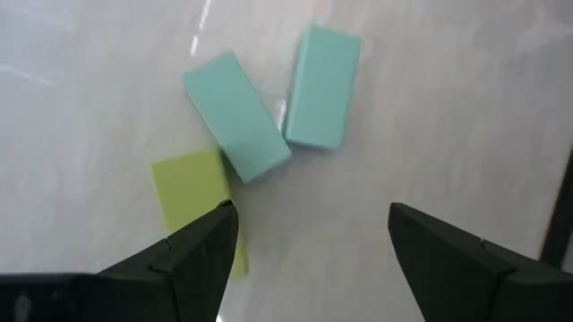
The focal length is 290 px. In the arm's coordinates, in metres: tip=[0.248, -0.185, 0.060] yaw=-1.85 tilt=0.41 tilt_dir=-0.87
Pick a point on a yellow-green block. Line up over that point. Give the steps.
Yellow-green block: pixel (190, 179)
Spot straight below the gripper: (284, 196)
Error right in the image ≈ -0.047 m
Error up in the image ≈ 0.012 m
Image right, in the arm's axes = (cos(yaw), sin(yaw)) = (cos(-1.85), sin(-1.85)) = (-0.276, -0.961)
Image up, in the arm's axes = (-sin(yaw), cos(yaw)) = (0.961, -0.276)
Move = error right × image right + error up × image up = -0.047 × (-0.276, -0.961) + 0.012 × (0.961, -0.276) = (0.025, 0.042) m
Goal = tip + move = (0.248, -0.185) + (0.025, 0.042) = (0.273, -0.143) m
Distance to move = √(0.025² + 0.042²) = 0.049 m
Lined up already (within 0.02 m)? 0.049 ≥ 0.02, so no
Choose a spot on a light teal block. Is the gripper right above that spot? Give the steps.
Light teal block: pixel (221, 92)
Spot straight below the gripper: (284, 196)
Error right in the image ≈ -0.034 m
Error up in the image ≈ 0.053 m
Image right, in the arm's axes = (cos(yaw), sin(yaw)) = (cos(-1.85), sin(-1.85)) = (-0.276, -0.961)
Image up, in the arm's axes = (-sin(yaw), cos(yaw)) = (0.961, -0.276)
Move = error right × image right + error up × image up = -0.034 × (-0.276, -0.961) + 0.053 × (0.961, -0.276) = (0.060, 0.018) m
Goal = tip + move = (0.248, -0.185) + (0.060, 0.018) = (0.308, -0.167) m
Distance to move = √(0.060² + 0.018²) = 0.063 m
Lined up (within 0.02 m)? 0.063 ≥ 0.02, so no
